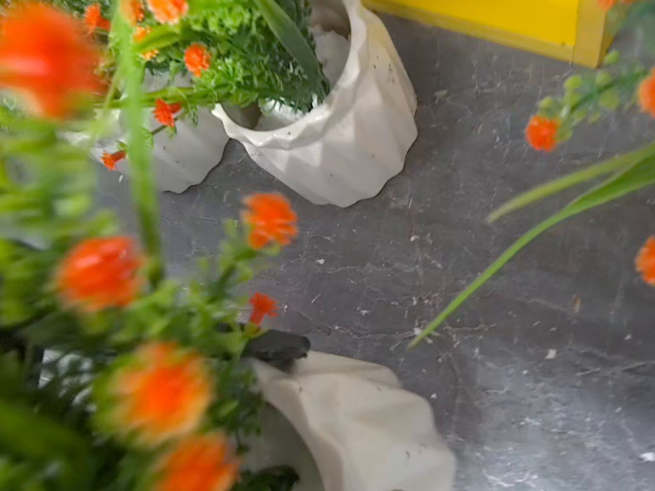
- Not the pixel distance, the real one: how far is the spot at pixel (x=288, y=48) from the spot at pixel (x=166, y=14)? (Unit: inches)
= 3
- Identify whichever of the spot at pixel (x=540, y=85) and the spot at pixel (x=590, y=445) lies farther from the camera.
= spot at pixel (x=540, y=85)
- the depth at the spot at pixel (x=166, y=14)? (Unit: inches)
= 4
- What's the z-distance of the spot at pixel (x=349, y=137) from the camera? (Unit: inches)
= 8
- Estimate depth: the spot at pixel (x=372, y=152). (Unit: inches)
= 9
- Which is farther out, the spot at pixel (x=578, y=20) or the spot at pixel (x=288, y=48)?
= spot at pixel (x=578, y=20)
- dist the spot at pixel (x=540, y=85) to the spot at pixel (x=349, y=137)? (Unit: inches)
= 4
